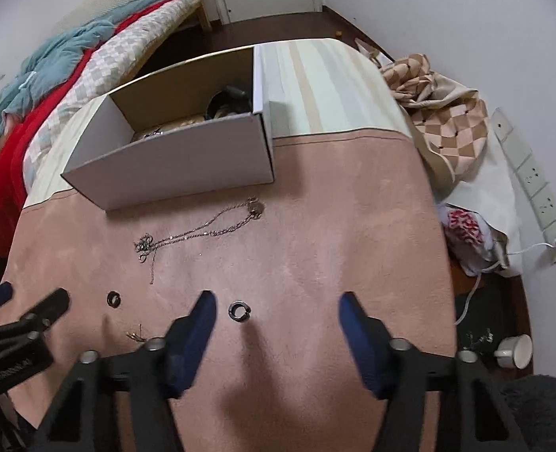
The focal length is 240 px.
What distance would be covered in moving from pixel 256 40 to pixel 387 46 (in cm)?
87.4

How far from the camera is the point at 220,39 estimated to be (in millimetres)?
1437

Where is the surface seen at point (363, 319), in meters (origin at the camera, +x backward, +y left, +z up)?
(-0.087, -0.034, -0.036)

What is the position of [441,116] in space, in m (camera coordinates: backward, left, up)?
(-0.520, -0.455, 0.309)

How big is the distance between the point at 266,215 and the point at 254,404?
133 mm

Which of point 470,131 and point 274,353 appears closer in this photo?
point 274,353

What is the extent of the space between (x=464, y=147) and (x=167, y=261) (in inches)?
26.14

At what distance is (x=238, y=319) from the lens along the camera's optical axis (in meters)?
0.149

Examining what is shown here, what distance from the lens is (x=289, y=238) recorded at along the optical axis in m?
0.171

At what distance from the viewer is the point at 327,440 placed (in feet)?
0.349

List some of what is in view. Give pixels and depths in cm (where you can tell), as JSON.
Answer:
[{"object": "white cup", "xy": [515, 351]}, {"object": "small gold earring", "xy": [134, 336], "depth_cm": 15.0}, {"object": "thin chain necklace", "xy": [200, 232]}]

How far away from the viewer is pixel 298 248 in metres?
0.167

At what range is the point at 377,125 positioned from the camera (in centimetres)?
21.1

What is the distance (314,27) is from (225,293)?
6.496 ft

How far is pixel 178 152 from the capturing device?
5.94 inches

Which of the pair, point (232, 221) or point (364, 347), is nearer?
point (364, 347)

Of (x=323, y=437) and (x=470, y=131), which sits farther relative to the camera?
(x=470, y=131)

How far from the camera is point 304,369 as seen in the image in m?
0.131
